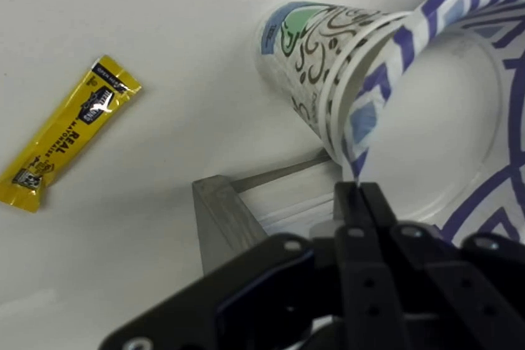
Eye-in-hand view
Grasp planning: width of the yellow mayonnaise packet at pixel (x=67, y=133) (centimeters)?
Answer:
2.7 cm
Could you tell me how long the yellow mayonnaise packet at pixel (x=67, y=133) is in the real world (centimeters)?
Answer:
11.0 cm
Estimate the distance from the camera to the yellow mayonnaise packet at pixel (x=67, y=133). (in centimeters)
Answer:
27.8 cm
